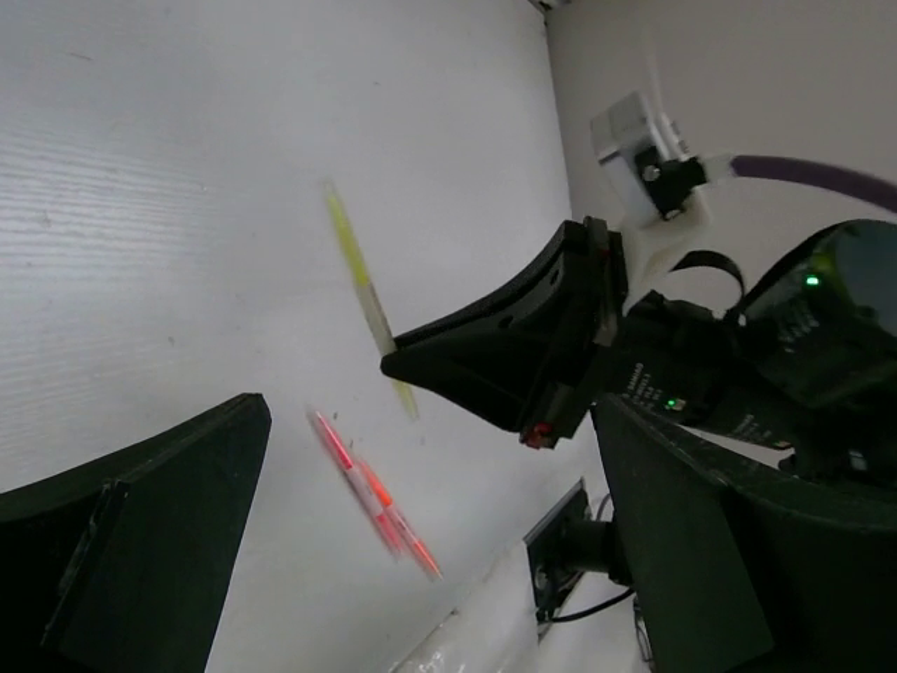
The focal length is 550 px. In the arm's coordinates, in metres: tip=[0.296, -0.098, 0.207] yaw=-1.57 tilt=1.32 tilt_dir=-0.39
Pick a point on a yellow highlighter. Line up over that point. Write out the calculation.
Yellow highlighter: pixel (355, 267)
Where the gripper would land: (91, 431)
Error right in the image ≈ 0.172 m
Error up in the image ≈ 0.135 m
Image right, in the arm's axes = (cos(yaw), sin(yaw)) = (cos(-1.57), sin(-1.57)) = (0.001, -1.000)
Image up, in the arm's axes = (-sin(yaw), cos(yaw)) = (1.000, 0.001)
Move = error right · image right + error up · image up = 0.172 · (0.001, -1.000) + 0.135 · (1.000, 0.001) = (0.135, -0.172) m
Target = tip + move = (0.296, -0.098) + (0.135, -0.172) = (0.431, -0.270) m
Distance to move = √(0.135² + (-0.172)²) = 0.219 m
Lined up before the move (within 0.02 m)? 0.219 ≥ 0.02, so no
